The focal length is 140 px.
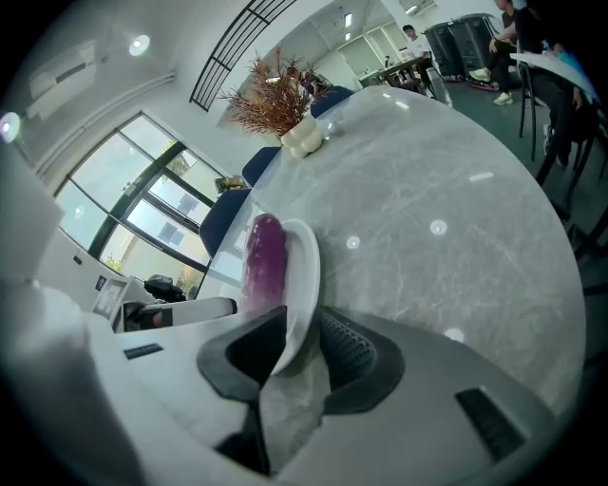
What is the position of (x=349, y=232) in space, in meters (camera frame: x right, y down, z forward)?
(0.045, -0.007, 0.134)

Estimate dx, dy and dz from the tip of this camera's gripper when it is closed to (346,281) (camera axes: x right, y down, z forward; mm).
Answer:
(42, -19, 3)

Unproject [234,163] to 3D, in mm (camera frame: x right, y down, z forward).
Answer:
(-2036, -2265, 3772)

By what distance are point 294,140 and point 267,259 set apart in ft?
1.055

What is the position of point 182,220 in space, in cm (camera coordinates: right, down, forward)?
(-292.6, -46.3, 291.7)

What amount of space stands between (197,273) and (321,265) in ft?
12.811

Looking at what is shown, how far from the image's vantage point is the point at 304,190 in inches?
9.73

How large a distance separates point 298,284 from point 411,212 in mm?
117

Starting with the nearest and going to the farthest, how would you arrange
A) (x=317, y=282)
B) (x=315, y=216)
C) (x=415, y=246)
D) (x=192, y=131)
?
(x=415, y=246) → (x=317, y=282) → (x=315, y=216) → (x=192, y=131)

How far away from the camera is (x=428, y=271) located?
7.3 centimetres

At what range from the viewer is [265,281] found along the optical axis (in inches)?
4.99

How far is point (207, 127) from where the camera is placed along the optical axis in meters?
3.155

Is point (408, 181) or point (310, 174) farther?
point (310, 174)

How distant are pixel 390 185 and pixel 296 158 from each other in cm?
31.7

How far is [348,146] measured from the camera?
231 millimetres

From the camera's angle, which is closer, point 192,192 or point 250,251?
point 250,251

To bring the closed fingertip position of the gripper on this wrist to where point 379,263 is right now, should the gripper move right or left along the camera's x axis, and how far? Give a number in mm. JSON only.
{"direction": "right", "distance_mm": 64}

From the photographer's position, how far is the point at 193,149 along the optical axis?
304.7 centimetres

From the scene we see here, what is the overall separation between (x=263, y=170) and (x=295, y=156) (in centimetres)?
43.8

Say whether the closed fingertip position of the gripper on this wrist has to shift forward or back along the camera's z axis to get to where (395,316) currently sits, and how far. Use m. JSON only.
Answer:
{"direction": "back", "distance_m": 0.033}

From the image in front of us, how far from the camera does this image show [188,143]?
2.849 meters

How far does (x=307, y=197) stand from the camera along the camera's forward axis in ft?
0.739

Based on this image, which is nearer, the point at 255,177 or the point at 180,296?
the point at 255,177

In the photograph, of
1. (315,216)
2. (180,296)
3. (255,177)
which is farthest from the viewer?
(180,296)

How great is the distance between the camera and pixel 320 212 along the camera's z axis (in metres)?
0.182

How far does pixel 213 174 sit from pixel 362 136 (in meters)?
4.644

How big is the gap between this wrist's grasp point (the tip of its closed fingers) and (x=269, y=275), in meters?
0.038
